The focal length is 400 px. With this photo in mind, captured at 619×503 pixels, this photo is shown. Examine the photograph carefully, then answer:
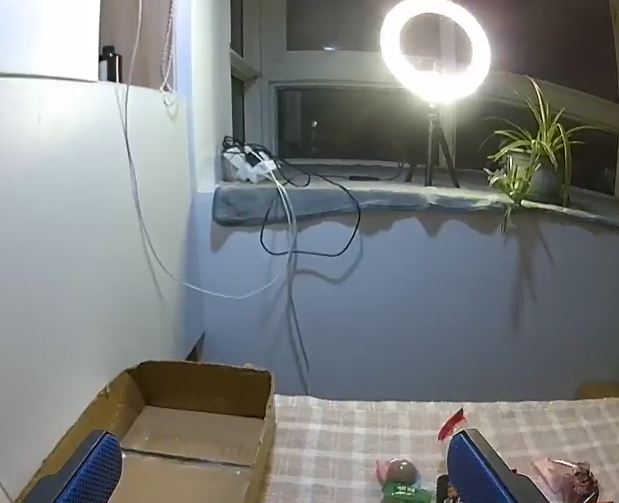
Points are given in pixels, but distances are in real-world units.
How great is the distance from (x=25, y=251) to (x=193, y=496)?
0.296 metres

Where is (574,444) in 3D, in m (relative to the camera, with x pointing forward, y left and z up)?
(0.341, -0.314, -0.204)

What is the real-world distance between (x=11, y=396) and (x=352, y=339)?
68.2 centimetres

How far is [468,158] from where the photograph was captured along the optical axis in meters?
1.191

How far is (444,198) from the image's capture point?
2.417 feet

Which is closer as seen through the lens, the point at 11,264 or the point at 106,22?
the point at 11,264

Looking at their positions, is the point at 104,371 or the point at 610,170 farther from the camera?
the point at 610,170

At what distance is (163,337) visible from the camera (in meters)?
0.646

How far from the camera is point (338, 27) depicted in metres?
1.316

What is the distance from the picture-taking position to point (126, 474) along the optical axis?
0.985ft

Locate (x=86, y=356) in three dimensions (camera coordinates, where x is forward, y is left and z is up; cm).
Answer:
(42.8, 28.1, -12.4)

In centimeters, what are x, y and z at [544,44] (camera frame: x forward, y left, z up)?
(124.9, -95.8, 89.0)

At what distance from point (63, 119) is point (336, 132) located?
44.60 inches

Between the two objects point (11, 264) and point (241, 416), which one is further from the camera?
point (241, 416)

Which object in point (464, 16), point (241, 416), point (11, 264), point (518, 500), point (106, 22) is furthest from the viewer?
point (464, 16)

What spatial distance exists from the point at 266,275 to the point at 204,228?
0.167m

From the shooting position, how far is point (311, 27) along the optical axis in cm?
132.4

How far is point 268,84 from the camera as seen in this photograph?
1.369 metres

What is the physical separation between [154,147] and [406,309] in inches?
22.98

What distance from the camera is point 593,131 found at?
49.89 inches

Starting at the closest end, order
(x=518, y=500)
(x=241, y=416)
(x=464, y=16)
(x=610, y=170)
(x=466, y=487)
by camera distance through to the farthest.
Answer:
(x=518, y=500) → (x=466, y=487) → (x=241, y=416) → (x=464, y=16) → (x=610, y=170)

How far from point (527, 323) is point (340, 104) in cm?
98.7

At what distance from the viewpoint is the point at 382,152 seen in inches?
55.35
